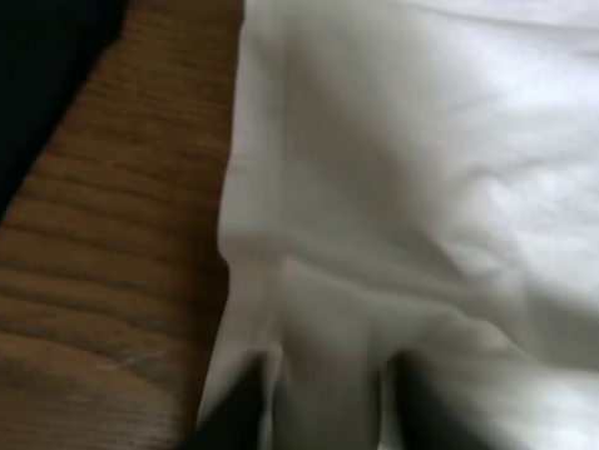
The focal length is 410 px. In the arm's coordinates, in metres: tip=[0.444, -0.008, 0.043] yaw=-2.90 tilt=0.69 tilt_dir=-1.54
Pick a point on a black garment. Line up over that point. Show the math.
Black garment: pixel (14, 49)
Spot straight below the gripper: (303, 352)
Error right in the picture ≈ -0.106 m
Error up in the picture ≈ 0.103 m
Picture right, in the arm's axes = (cos(yaw), sin(yaw)) = (cos(-2.90), sin(-2.90)) = (-0.971, -0.239)
Picture up, in the arm's axes = (-sin(yaw), cos(yaw)) = (0.239, -0.971)
Move = error right * picture right + error up * picture up = -0.106 * (-0.971, -0.239) + 0.103 * (0.239, -0.971) = (0.128, -0.075) m
Target = tip + move = (0.444, -0.008) + (0.128, -0.075) = (0.572, -0.083) m
Length of the move = sqrt(0.128^2 + (-0.075)^2) = 0.148 m
Lined up before the move (within 0.02 m)? 0.148 >= 0.02, so no
